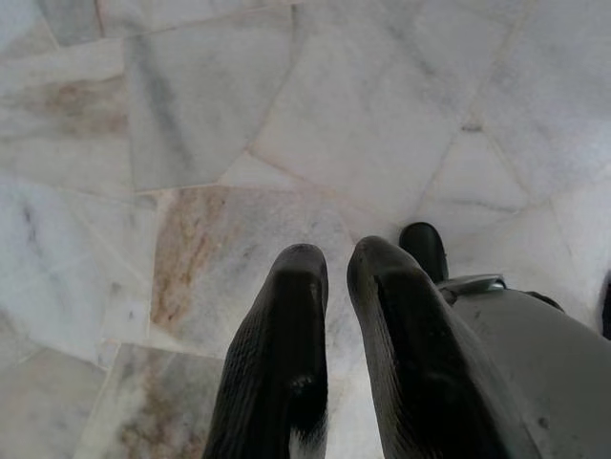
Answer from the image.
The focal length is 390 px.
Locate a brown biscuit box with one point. I can't tell, because I don't see any brown biscuit box.
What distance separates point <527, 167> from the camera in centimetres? Roughly 63.7 cm from the viewpoint.
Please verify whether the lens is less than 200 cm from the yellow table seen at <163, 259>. This image doesn't seem to have a yellow table in it.
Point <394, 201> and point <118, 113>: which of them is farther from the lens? Point <118, 113> is deeper.
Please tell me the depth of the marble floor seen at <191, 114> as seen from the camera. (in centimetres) 74.5 cm or so.
